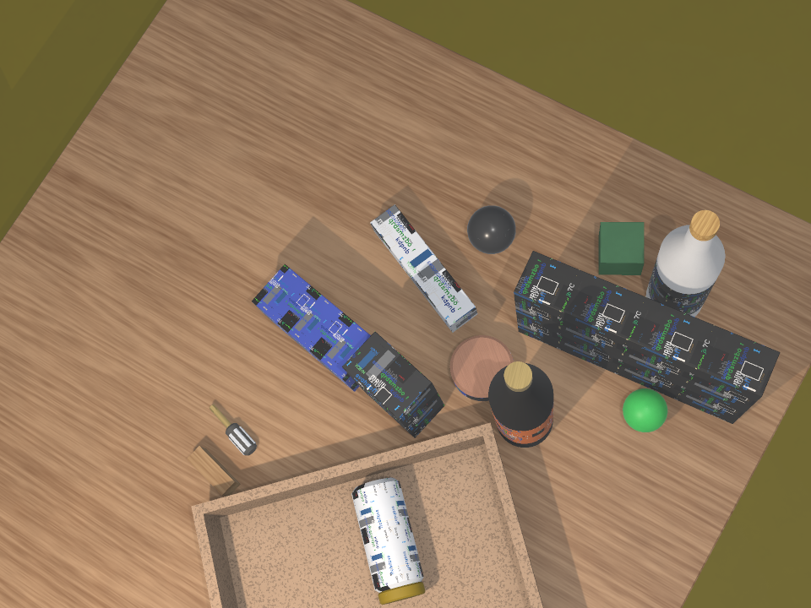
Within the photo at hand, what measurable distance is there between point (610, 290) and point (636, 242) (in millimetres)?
188

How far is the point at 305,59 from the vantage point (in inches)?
63.75

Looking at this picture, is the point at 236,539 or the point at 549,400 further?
the point at 236,539

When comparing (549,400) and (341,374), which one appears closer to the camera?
(549,400)

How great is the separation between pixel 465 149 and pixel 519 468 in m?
0.462

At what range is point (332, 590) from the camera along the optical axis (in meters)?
1.408

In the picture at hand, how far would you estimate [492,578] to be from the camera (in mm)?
1386

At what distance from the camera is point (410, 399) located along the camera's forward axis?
1295 mm

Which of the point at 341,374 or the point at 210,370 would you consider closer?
the point at 341,374

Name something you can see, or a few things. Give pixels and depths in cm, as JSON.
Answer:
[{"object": "bottle", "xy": [522, 404], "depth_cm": 121.1}, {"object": "box", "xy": [394, 384], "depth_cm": 130.2}]

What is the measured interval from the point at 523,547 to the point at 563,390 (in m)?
0.228

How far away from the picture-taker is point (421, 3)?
256.7 cm

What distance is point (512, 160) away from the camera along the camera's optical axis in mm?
1534

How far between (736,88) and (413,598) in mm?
1521

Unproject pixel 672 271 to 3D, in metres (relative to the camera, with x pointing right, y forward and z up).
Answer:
(0.313, 1.263, 0.038)

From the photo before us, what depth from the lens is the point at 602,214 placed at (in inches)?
58.92

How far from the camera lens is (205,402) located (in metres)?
1.500

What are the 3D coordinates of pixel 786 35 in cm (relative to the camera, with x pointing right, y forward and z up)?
(85.8, 242.8, 60.7)
